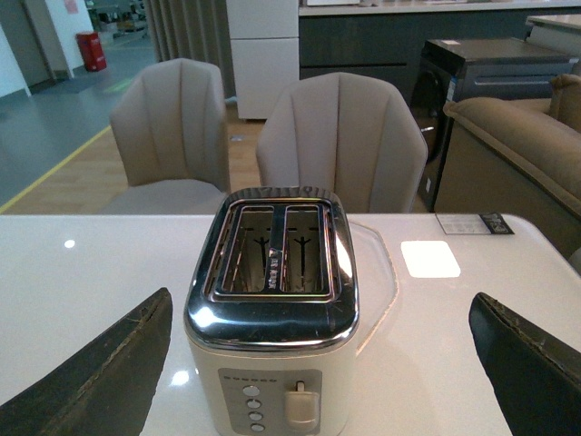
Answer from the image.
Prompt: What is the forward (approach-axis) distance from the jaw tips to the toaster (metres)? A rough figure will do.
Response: Around 0.14 meters to go.

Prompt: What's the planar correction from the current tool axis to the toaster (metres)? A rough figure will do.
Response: Go 0.02 meters left and 0.14 meters down.

